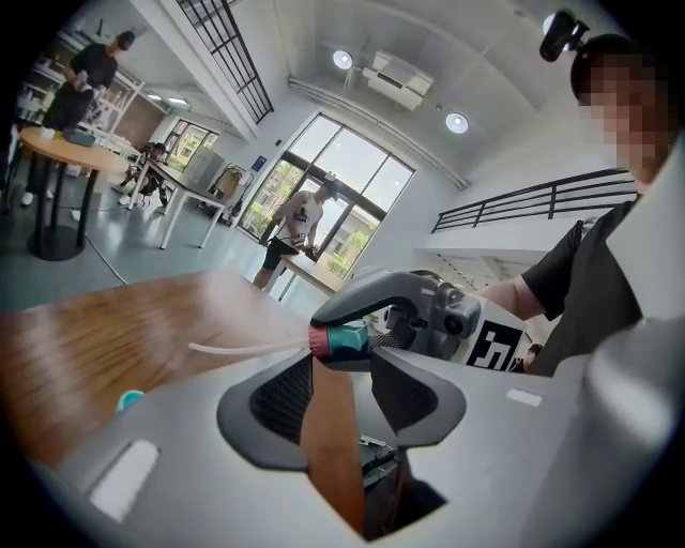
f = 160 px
The camera sees the spot at x=257, y=164 at a depth of 3.55 metres.
The camera sees the spot at x=466, y=170 at a depth of 3.35 metres.
The nearer to the camera, of the spot at x=221, y=252 and the spot at x=477, y=161, is the spot at x=221, y=252.
